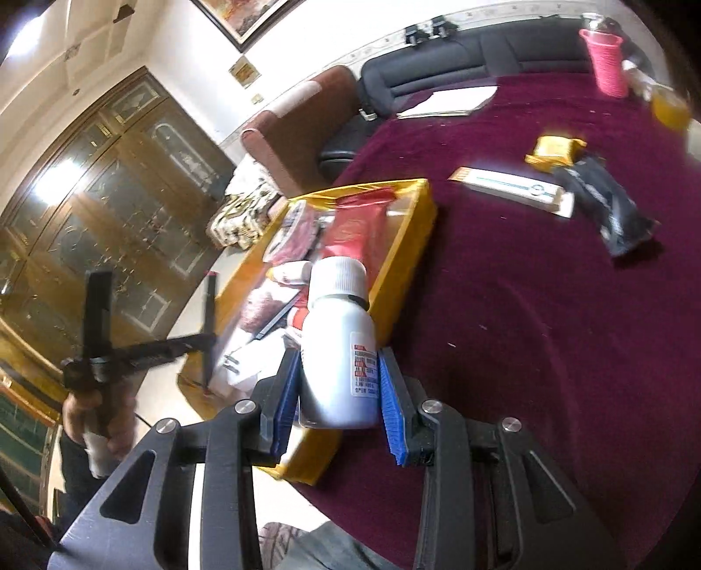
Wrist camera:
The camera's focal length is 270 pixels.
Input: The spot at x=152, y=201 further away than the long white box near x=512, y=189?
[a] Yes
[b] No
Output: a
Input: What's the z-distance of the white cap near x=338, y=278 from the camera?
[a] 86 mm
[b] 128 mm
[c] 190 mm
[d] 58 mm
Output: b
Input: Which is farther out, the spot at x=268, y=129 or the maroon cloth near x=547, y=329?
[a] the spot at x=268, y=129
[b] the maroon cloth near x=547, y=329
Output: a
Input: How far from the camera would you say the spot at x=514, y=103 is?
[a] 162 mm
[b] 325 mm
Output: b
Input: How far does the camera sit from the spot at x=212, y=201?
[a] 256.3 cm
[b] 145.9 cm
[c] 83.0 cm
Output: a
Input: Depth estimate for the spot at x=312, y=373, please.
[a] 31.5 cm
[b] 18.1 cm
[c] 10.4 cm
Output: c
